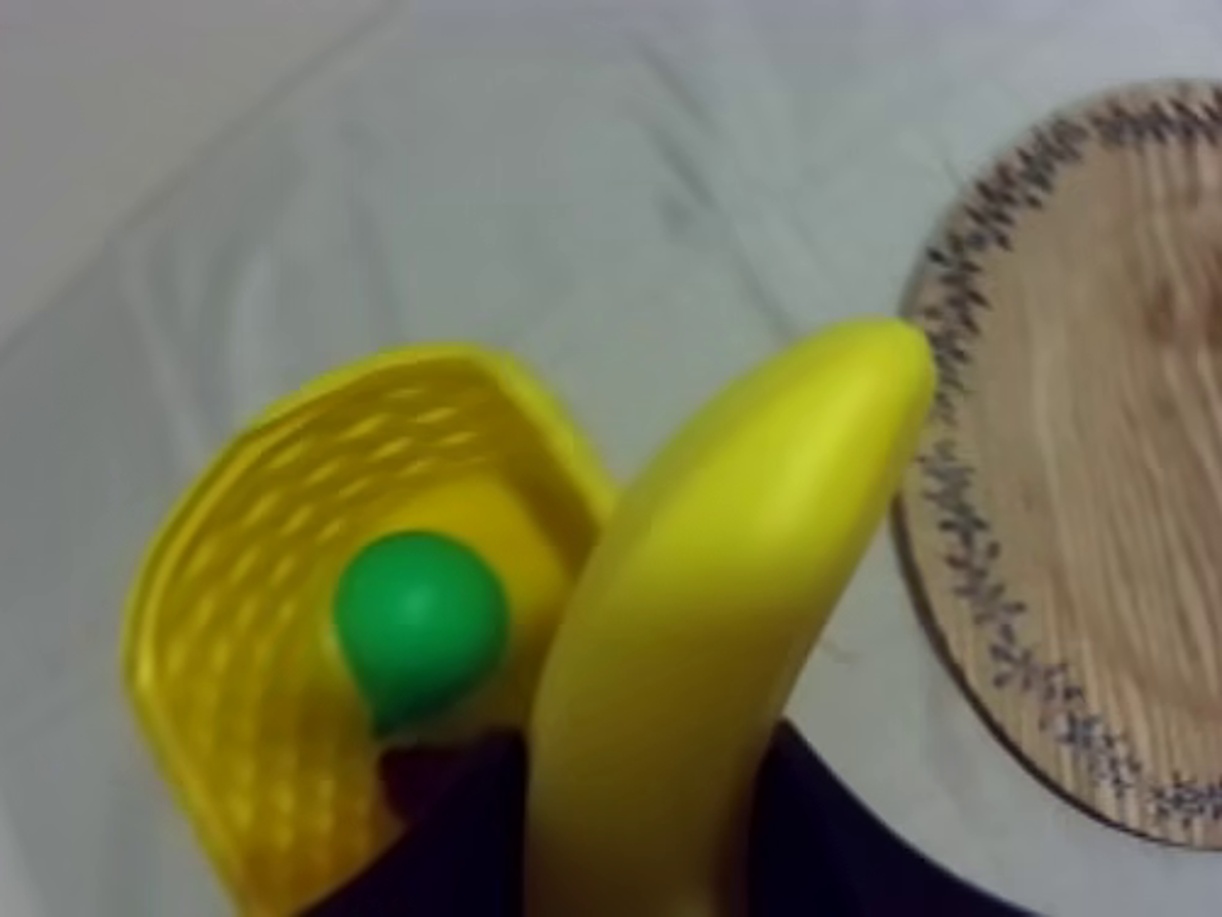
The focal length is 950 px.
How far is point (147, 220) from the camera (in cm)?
47.0
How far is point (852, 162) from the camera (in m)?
0.38
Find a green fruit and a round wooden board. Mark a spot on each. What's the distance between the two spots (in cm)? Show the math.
Green fruit: pixel (420, 620), depth ≈ 32.7 cm
Round wooden board: pixel (1220, 467), depth ≈ 31.9 cm
Difference in the image plane ≈ 31.5 cm
Depth difference = 32.7 - 31.9 = 0.8 cm
Total distance = √(difference in the image plane² + depth difference²) = √(31.5² + 0.8²) = 31.5 cm
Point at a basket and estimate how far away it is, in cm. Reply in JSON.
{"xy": [257, 659], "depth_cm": 33.4}
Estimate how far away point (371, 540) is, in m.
0.35
